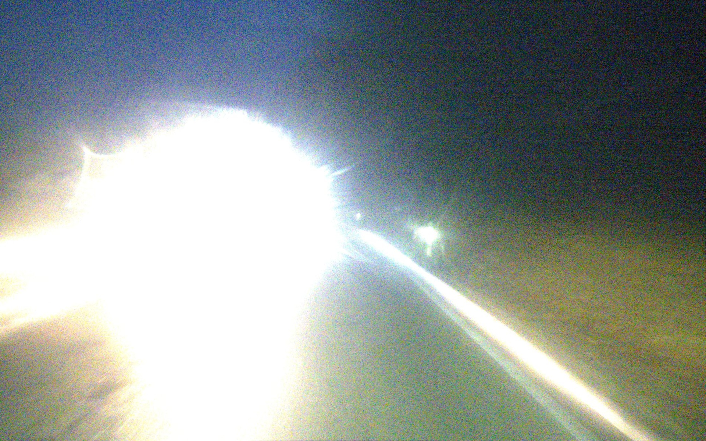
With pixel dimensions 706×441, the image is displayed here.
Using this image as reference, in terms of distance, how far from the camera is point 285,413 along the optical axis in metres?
9.10

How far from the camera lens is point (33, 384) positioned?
10468 mm

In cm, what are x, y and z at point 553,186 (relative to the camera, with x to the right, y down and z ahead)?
(594, -85, 3691)

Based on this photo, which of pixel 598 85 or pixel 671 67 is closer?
pixel 671 67

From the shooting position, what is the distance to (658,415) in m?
8.42

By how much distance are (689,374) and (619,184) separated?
1758cm

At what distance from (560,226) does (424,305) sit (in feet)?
28.7

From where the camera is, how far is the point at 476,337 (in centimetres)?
1446

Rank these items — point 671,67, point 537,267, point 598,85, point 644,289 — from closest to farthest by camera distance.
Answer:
1. point 644,289
2. point 537,267
3. point 671,67
4. point 598,85

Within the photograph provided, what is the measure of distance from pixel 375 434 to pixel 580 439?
136 cm

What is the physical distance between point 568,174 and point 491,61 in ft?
35.6

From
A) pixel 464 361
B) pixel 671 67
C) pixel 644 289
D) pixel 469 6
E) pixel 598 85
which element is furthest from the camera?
pixel 469 6

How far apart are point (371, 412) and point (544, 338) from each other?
13.0ft

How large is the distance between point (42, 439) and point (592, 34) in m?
26.3

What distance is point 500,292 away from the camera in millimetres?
19378

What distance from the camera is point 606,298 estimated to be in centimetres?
1598

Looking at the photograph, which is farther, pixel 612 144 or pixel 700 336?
pixel 612 144

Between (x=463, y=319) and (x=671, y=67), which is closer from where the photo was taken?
(x=463, y=319)

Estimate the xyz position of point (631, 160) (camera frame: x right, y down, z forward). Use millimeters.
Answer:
(7223, -1422, 32378)

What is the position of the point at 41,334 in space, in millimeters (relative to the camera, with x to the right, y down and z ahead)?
(-3543, 1348, 14430)

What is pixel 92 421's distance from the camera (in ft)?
28.9

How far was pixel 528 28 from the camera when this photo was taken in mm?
35018

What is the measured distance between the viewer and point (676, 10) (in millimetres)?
24508
